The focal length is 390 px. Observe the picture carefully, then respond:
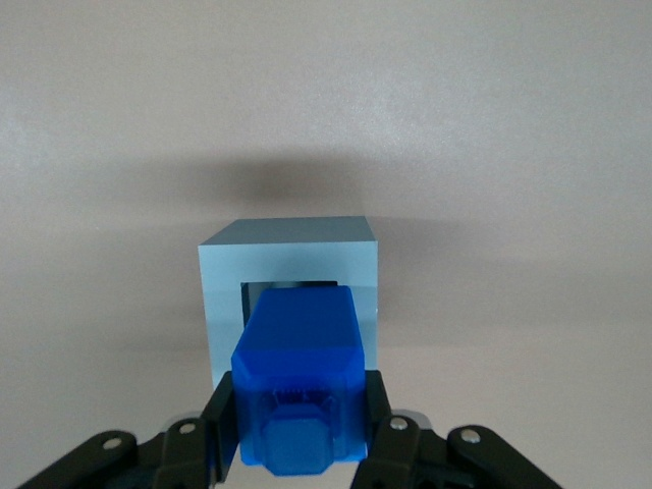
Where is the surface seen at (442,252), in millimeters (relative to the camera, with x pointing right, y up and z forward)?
(80, -5, 279)

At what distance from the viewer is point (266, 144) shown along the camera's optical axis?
0.263 meters

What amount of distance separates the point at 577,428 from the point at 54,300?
0.418 meters

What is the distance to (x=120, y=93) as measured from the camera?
256 millimetres

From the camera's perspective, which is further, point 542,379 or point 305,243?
point 542,379

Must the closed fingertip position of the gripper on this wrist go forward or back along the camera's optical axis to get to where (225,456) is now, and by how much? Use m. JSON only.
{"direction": "back", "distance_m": 0.034}

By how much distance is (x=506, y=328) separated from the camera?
0.958 feet

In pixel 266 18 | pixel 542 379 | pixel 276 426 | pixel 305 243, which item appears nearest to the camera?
pixel 276 426

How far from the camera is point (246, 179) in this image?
26.9cm

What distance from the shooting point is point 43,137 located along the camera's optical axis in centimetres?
26.3

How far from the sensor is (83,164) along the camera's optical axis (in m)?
0.267

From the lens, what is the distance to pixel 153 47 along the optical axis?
0.250 meters

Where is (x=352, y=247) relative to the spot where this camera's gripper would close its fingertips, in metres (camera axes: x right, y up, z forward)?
(0.021, 0.052, 0.044)

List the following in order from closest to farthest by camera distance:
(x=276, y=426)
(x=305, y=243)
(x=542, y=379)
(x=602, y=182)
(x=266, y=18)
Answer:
(x=276, y=426)
(x=305, y=243)
(x=266, y=18)
(x=602, y=182)
(x=542, y=379)

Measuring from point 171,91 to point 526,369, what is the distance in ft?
1.065

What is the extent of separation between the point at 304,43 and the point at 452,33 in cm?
9.4

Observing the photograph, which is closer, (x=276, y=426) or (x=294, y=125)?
(x=276, y=426)

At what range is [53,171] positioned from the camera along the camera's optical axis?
268mm

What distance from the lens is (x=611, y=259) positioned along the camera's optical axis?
27.9cm

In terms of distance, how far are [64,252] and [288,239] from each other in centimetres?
18.6

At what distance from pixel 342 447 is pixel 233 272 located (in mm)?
104

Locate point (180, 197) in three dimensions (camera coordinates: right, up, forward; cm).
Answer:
(-10.4, 3.3, 27.2)

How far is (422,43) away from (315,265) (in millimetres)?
160

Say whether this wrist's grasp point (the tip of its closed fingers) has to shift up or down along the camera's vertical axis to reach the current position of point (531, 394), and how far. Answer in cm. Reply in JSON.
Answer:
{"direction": "down", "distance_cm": 6.4}

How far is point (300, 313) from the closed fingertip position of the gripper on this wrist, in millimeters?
28

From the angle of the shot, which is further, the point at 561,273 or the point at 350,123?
the point at 561,273

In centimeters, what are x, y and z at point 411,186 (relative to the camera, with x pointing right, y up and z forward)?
(5.5, 4.0, 26.9)
